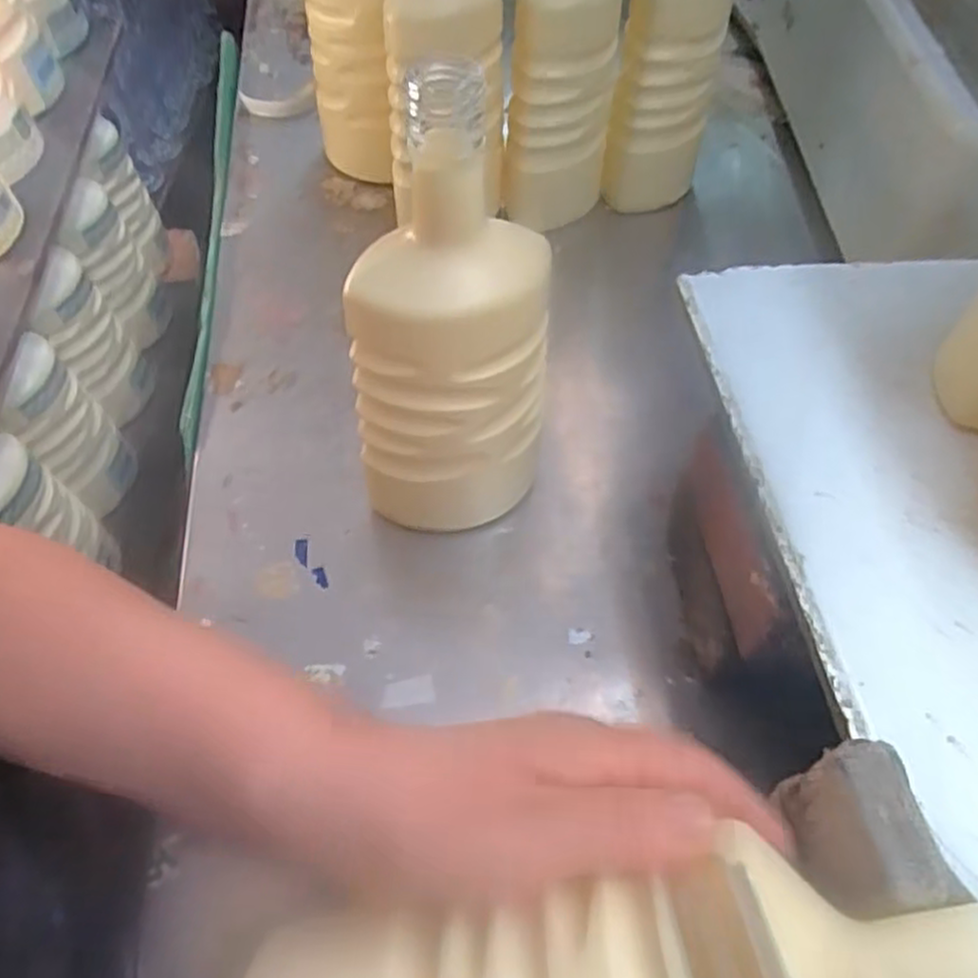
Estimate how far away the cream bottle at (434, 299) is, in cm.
37.9
